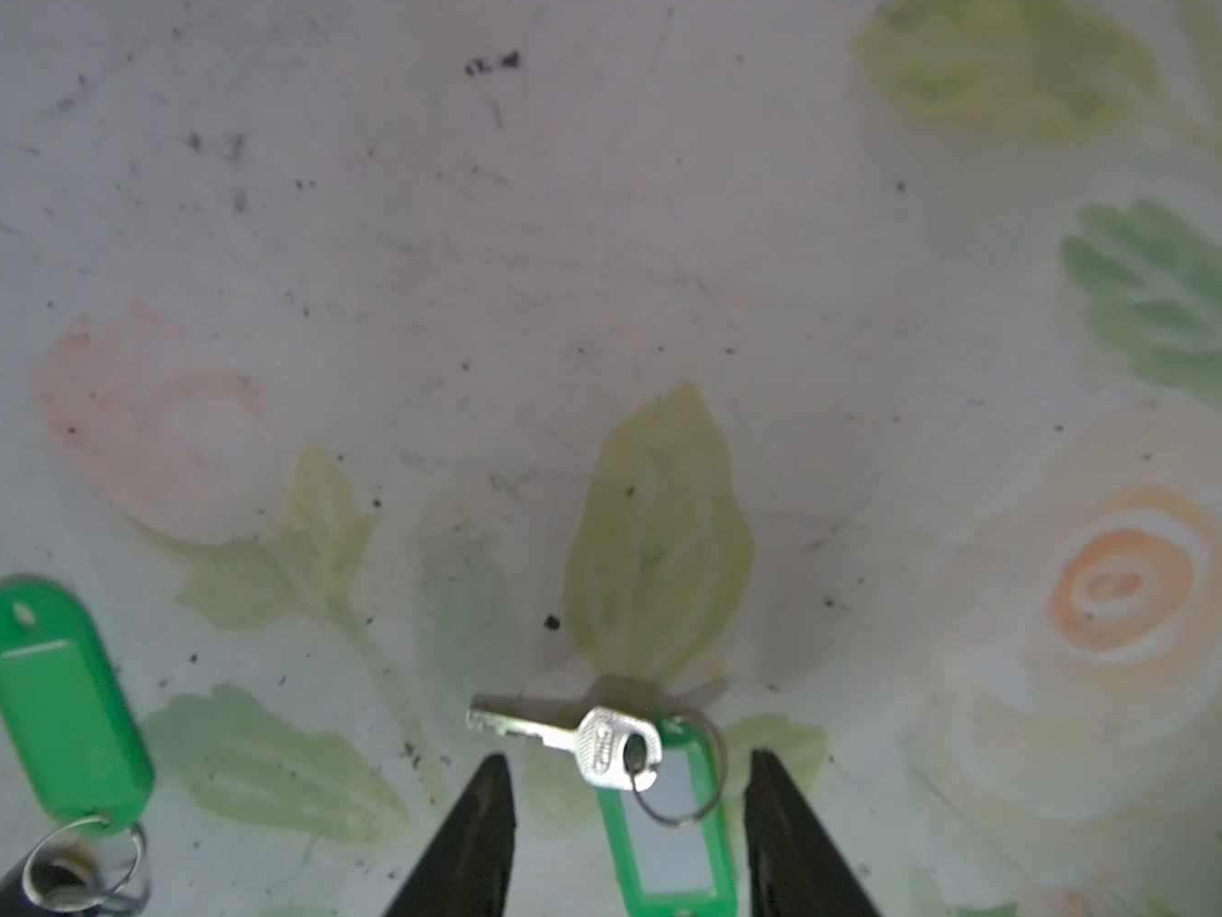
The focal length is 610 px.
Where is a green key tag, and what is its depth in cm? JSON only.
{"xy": [35, 639], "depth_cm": 11.0}
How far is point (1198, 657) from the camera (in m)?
0.107
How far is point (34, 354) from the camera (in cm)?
10.1
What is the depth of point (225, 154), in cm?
9.4
